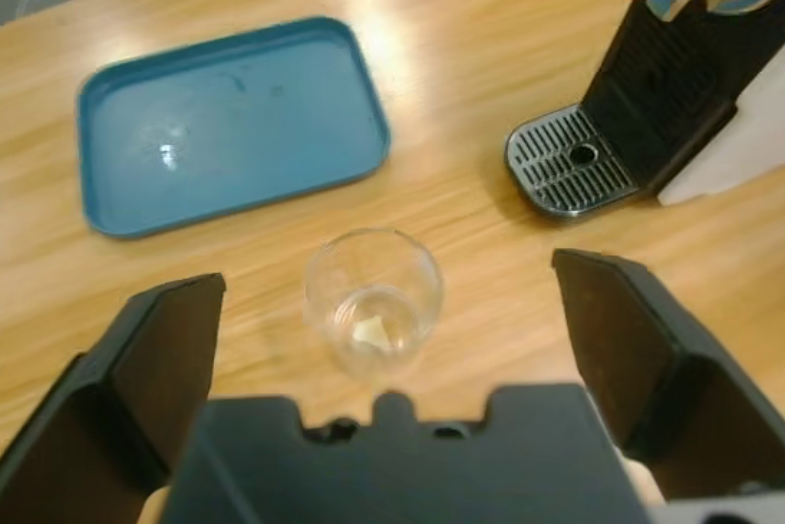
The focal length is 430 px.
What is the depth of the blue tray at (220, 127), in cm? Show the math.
Physical size ≈ 24.2 cm
Edges: (80, 162), (372, 87)
Size in pixels = √((372 − 80)² + (162 − 87)²) = 301 px
Distance from the camera = focal length × physical size / size in pixels = 430 × 24.2 / 301 = 34.6 cm
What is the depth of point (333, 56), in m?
0.371
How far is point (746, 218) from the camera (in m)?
0.316
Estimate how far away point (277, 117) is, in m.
0.352
